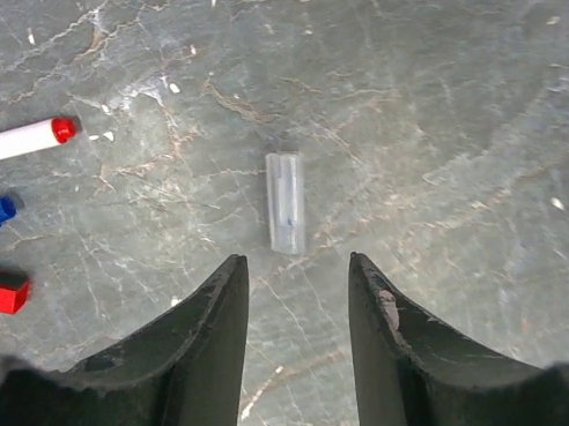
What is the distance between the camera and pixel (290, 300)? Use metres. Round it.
about 0.22 m

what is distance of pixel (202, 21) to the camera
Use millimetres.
about 183 mm

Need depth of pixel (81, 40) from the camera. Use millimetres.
about 184 mm

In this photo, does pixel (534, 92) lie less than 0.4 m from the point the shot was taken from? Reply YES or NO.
YES

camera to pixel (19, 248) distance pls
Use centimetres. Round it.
about 21 cm

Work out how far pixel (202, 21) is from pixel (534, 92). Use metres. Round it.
about 0.13 m

